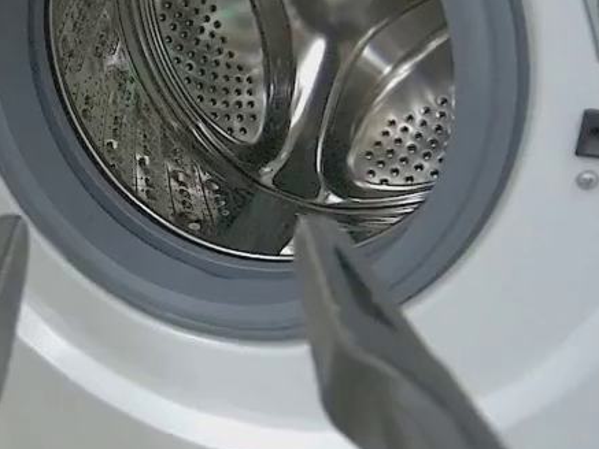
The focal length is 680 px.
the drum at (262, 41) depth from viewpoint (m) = 0.748
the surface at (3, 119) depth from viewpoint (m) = 0.433
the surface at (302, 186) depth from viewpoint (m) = 0.824
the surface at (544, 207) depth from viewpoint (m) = 0.350
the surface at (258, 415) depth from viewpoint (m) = 0.469
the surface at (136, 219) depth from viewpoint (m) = 0.497
